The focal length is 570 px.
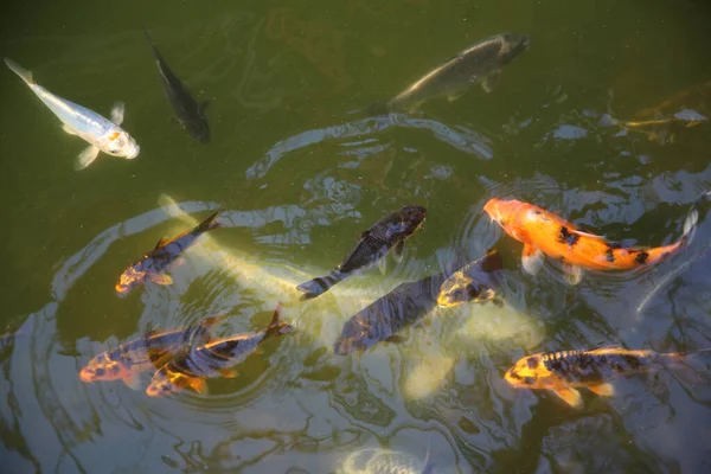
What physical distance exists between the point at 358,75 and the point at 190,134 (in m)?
1.25

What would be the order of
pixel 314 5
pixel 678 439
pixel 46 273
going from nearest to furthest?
1. pixel 678 439
2. pixel 46 273
3. pixel 314 5

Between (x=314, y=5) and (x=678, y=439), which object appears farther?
(x=314, y=5)

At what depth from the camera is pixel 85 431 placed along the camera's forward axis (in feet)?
10.4

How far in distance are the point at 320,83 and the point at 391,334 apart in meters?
1.90

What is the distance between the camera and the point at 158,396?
317cm

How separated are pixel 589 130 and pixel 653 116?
428 millimetres

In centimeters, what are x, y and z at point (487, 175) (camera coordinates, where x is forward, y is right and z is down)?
(365, 85, -39)

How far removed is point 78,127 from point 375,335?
7.01 ft

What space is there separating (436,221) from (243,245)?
4.04 feet

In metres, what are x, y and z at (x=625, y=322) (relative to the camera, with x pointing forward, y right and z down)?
(3.17, 1.50, 0.48)

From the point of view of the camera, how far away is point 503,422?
3.05 metres

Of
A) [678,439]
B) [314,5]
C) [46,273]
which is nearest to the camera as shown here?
[678,439]

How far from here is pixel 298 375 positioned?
10.5 ft

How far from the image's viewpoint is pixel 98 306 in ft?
11.4

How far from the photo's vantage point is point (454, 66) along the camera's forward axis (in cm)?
373

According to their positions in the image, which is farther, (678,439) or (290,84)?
(290,84)

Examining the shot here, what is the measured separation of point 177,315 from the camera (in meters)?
3.38

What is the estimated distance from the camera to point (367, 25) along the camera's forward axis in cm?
425

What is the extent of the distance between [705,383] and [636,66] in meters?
2.18

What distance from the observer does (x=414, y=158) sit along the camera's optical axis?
3.76m

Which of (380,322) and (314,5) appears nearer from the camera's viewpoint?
(380,322)

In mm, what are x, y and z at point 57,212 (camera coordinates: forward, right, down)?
(3789, -1983, -162)
